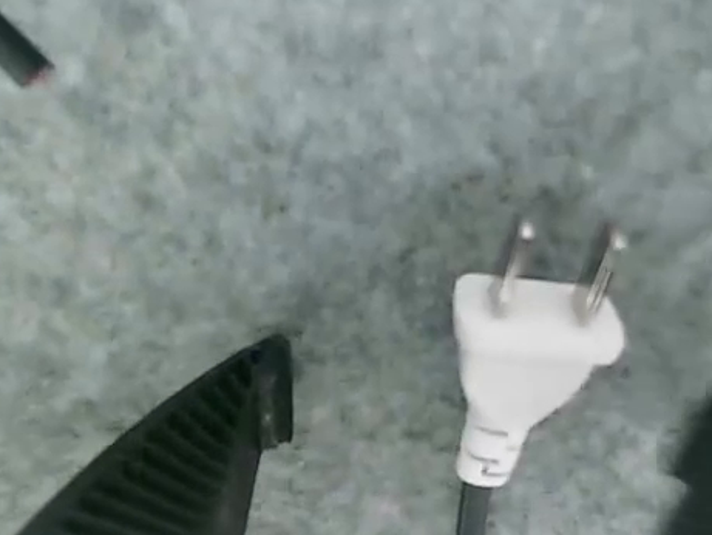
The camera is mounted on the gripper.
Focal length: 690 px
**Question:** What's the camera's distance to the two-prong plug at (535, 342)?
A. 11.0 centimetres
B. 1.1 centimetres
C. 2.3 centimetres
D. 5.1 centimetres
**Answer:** A

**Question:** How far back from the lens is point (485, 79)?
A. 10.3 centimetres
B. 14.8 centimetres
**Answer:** A

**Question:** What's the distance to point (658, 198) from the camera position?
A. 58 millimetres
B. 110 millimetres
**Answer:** B

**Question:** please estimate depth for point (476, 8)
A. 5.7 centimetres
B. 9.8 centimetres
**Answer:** B

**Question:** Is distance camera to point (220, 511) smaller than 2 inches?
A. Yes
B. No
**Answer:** B

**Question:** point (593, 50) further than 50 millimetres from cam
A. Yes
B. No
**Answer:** A

